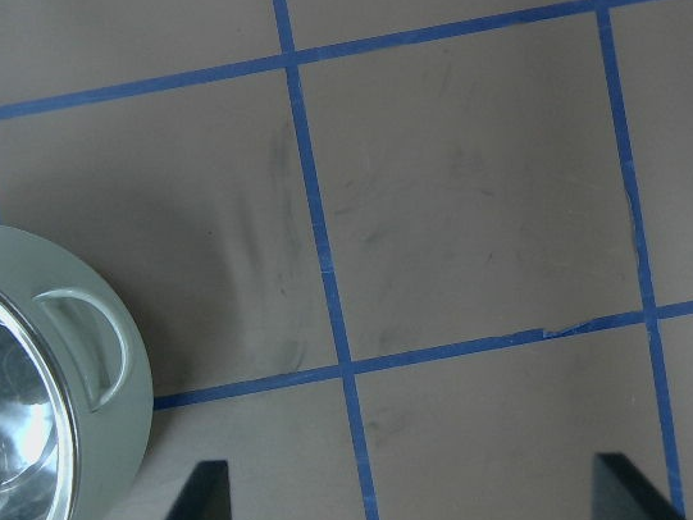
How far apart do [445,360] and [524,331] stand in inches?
2.55

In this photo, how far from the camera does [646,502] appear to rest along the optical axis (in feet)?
0.39

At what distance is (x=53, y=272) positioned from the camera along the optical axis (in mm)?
386

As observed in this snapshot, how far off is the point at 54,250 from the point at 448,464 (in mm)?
327

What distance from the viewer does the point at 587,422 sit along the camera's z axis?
453mm

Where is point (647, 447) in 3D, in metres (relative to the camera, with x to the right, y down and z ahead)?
(0.233, 0.146, 0.453)

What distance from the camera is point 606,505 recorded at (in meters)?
0.14

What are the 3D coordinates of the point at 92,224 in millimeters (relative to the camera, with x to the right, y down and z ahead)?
(-191, -27, 451)

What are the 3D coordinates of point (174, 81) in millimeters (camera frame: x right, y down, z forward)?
(-127, -133, 442)

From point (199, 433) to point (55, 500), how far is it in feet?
0.44

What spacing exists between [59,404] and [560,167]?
36.9cm

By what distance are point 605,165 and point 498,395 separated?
0.630 feet

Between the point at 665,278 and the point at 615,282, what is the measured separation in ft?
0.13

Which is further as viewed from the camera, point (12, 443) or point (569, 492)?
point (569, 492)

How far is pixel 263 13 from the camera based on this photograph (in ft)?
1.43

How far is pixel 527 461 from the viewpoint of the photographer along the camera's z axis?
17.98 inches

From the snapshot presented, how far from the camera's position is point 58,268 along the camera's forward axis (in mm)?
394

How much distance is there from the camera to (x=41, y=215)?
0.45 meters

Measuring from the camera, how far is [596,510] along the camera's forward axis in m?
0.14
